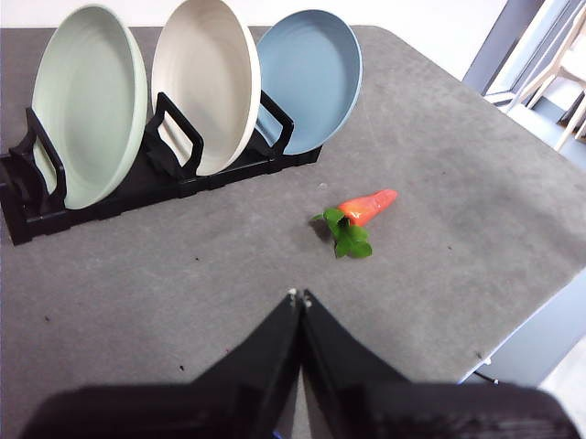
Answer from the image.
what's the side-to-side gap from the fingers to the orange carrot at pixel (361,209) Right 8.0 centimeters.
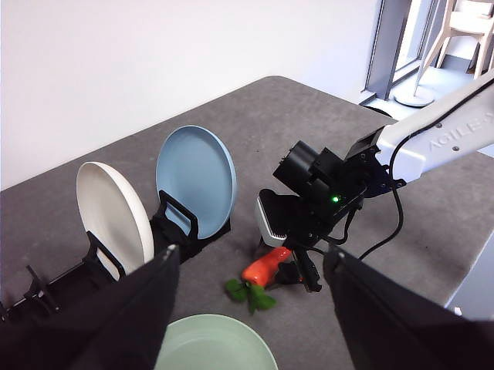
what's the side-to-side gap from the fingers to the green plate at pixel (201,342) Left 7.2 centimeters.
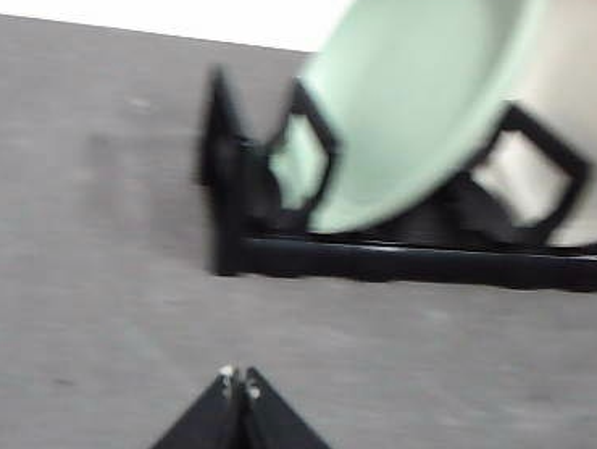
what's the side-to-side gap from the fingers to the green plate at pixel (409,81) Right 9.8 centimeters.
